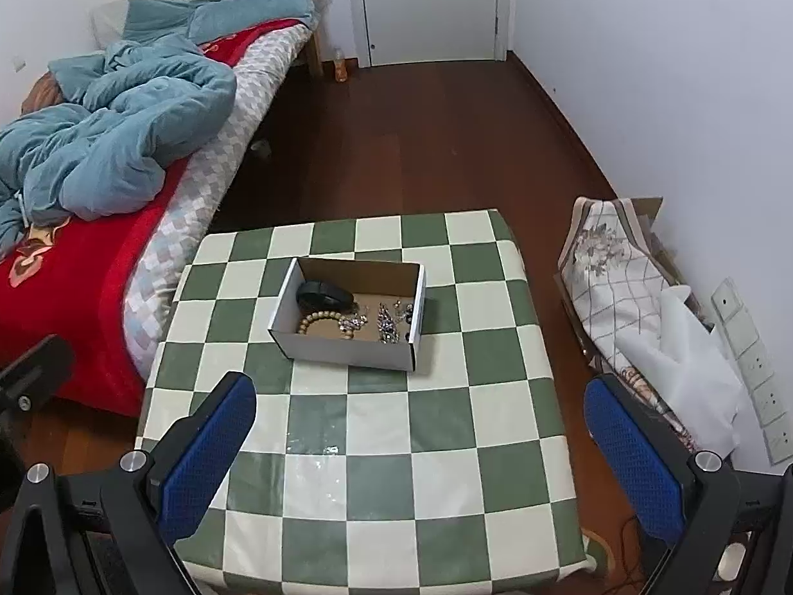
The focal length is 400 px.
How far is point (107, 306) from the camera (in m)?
0.516
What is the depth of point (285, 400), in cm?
46.6
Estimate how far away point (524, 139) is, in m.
1.654
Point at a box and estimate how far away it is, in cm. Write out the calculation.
Position in the image: (374, 282)
Edges: (341, 364), (352, 260)
Size in the image = √((352 - 341)² + (364 - 260)²) = 105 px
Actual size ≈ 13.9 cm
Depth = focal length · actual size / size in the image = 400 · 13.9 / 105 = 53.0 cm
